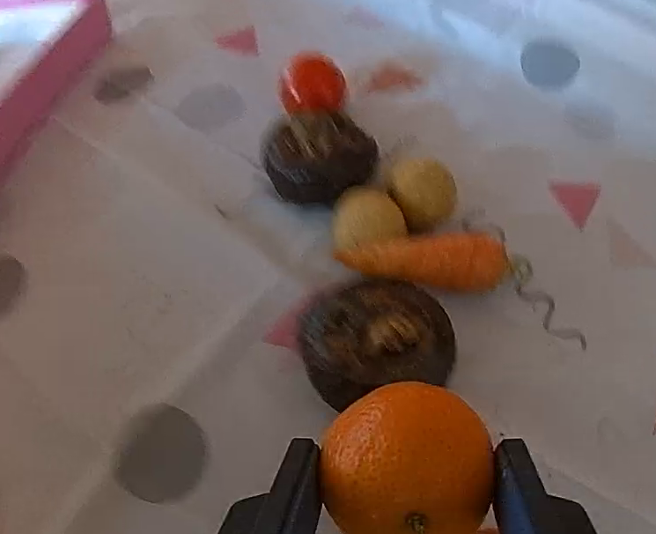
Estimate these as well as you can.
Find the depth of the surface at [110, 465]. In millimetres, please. That's 156 mm.
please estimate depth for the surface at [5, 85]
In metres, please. It's 0.21 m away.
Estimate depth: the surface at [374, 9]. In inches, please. Maybe 11 in.
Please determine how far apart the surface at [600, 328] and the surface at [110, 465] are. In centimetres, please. The distance is about 18 cm.
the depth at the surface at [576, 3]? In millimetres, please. Its depth is about 239 mm.
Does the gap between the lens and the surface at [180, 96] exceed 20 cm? yes
